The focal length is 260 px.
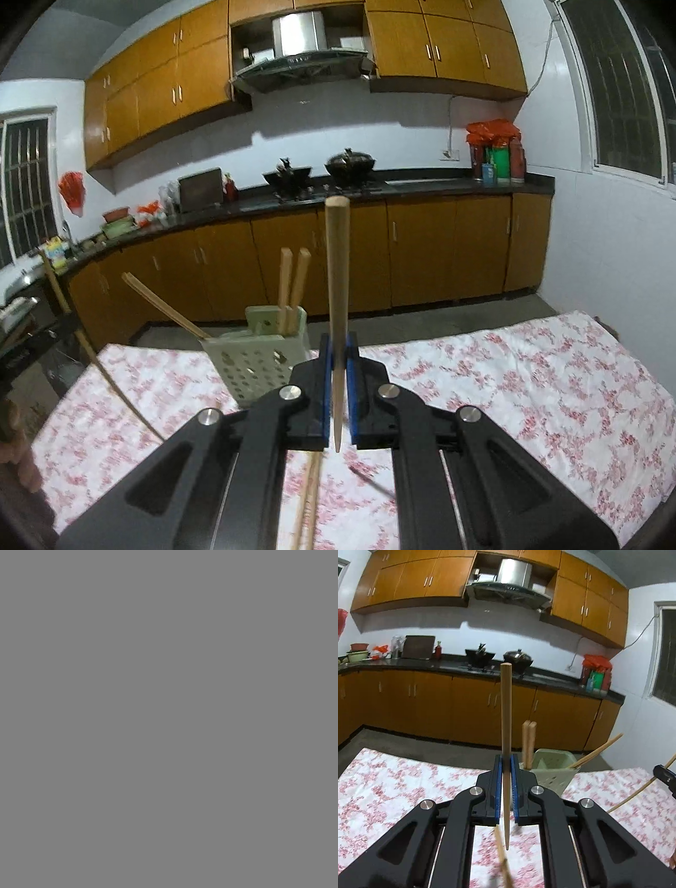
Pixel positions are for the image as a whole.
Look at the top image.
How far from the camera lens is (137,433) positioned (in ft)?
0.910

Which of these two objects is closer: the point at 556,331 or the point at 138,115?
the point at 556,331

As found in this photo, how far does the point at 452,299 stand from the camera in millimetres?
1627

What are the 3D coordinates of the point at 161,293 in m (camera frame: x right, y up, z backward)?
(-1.306, -0.136, -1.628)

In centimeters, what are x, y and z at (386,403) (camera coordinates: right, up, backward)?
(1.4, -3.8, -7.0)

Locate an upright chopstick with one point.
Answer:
(338, 272)

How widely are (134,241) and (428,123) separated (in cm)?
232.3

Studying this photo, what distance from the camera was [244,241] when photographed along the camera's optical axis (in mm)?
1463

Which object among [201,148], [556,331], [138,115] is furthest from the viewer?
[201,148]

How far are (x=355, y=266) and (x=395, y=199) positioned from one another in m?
0.448

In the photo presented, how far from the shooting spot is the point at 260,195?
1891 millimetres

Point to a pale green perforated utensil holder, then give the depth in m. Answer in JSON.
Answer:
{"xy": [258, 361], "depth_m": 0.303}

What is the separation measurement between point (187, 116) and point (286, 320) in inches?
72.71

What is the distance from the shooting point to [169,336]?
5.404 ft

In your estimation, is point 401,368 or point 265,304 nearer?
point 401,368

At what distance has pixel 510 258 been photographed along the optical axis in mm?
1460

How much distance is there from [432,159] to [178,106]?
1893mm

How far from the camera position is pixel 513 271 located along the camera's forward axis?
58.94 inches

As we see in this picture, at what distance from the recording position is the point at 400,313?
5.469ft
